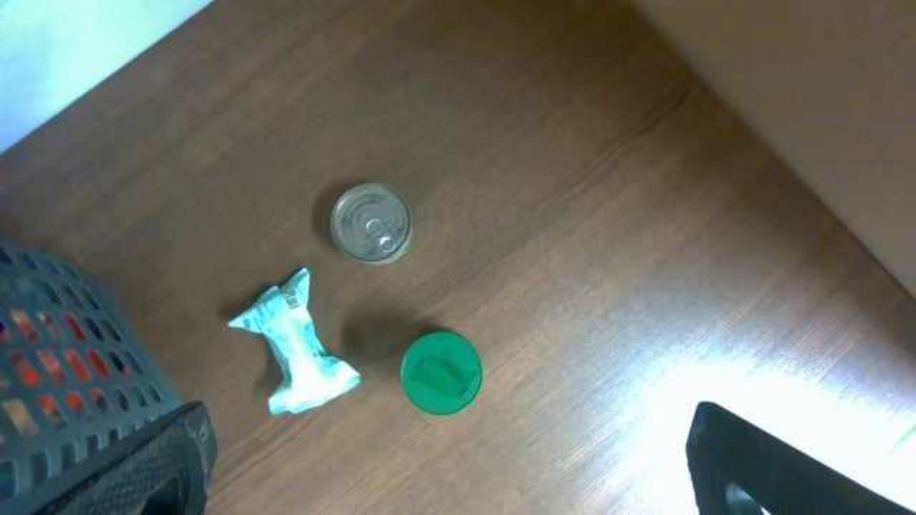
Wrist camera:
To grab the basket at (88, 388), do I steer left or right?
Left.
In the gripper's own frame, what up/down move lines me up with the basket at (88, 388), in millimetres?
Down: 153 mm.
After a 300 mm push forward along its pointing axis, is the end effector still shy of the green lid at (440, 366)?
No.
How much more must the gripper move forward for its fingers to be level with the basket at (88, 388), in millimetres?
188 mm.
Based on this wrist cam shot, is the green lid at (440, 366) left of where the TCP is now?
Yes.
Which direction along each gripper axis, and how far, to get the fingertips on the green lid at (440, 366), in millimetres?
Left: 12 mm, down: 163 mm and forward: 229 mm.
